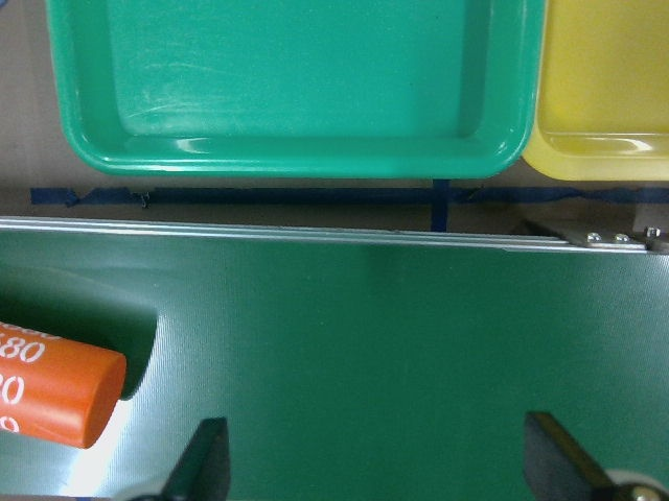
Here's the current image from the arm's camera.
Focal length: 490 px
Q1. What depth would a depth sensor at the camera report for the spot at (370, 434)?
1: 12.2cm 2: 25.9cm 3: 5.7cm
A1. 2

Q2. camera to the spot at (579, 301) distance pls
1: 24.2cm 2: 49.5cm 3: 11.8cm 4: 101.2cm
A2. 1

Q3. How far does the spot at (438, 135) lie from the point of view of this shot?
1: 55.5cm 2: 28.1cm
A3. 2

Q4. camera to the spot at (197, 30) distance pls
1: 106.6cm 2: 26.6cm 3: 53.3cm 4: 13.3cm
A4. 2

